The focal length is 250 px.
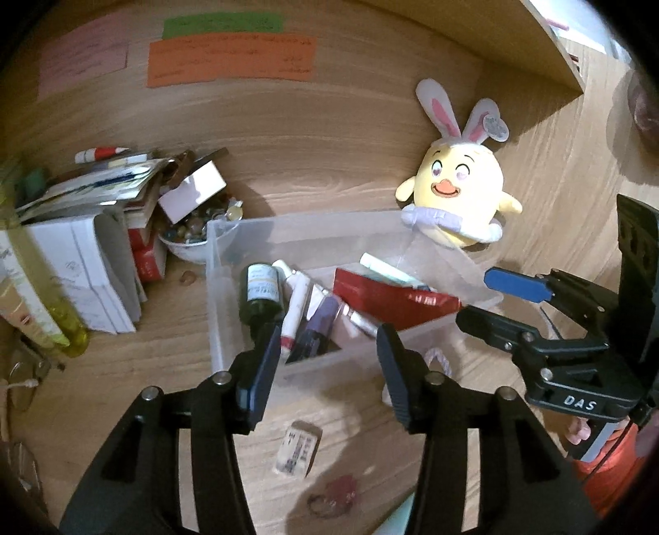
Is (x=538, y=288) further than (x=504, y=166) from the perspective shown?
No

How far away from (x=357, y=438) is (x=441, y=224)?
0.289 metres

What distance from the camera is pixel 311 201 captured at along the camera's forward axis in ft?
1.276

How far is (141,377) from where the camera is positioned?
6.61 inches

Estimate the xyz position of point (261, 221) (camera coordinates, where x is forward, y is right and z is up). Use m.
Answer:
(0.242, -0.067, 0.045)

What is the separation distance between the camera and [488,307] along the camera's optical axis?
0.199 meters

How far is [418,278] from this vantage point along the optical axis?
328 millimetres

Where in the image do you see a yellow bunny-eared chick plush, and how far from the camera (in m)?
(457, 202), 0.328 m

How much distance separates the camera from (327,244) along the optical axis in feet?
0.966

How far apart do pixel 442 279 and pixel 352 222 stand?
0.131m

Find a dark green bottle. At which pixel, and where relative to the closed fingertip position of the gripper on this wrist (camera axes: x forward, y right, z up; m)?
(260, 293), offset (0.080, -0.058, 0.012)

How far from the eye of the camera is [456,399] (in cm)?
6.2

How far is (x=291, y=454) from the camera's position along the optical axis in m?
0.144

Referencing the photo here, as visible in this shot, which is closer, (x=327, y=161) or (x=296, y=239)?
(x=296, y=239)

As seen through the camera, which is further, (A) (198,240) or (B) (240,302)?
(A) (198,240)

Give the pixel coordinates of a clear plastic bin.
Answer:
(214, 288)

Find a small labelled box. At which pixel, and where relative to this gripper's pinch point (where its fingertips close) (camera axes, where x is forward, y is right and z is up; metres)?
[297, 449], offset (0.018, -0.023, -0.098)

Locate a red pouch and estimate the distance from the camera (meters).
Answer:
(391, 296), 0.226 meters

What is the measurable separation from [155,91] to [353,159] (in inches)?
11.96

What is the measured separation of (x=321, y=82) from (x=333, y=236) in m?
0.210

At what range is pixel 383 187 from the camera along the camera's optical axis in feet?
1.409

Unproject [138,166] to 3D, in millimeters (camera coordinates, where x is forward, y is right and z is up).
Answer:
(164, -169, 89)
